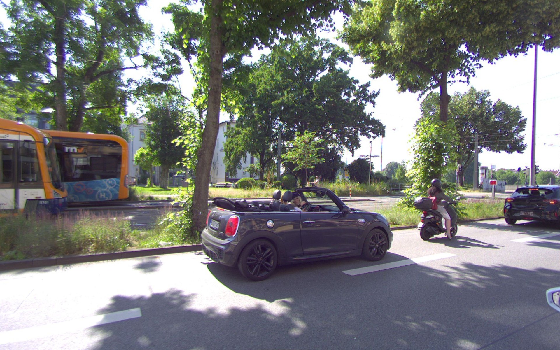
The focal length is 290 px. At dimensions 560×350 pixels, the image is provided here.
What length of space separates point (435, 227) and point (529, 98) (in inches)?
542

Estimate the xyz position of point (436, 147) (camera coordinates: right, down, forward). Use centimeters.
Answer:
(641, -119, 1192)

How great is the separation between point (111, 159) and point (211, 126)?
910 centimetres

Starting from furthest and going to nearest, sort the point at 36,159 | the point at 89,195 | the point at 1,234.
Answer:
the point at 89,195
the point at 36,159
the point at 1,234

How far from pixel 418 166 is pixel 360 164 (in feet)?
94.2

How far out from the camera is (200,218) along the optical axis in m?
7.03

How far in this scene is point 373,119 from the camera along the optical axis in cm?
3872

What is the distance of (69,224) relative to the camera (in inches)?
216

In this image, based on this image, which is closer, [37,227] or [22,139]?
[37,227]

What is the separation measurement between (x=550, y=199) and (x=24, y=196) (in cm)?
1728

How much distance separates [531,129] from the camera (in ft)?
52.3

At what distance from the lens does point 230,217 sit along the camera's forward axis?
174 inches

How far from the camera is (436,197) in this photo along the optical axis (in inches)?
308

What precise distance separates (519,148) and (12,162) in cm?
4898

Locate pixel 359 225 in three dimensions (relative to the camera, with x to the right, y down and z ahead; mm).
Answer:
(1432, 863, 5293)

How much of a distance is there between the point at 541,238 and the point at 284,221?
298 inches

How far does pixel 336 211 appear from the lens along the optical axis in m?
5.13

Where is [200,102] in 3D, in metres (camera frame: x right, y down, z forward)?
(-2.13, -1.87, 7.45)

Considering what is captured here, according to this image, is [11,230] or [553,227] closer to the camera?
[11,230]

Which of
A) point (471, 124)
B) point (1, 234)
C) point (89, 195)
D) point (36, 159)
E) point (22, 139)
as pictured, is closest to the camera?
point (1, 234)

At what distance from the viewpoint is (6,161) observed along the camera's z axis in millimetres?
9991

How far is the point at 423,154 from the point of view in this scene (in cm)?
1157

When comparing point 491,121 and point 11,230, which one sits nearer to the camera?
point 11,230
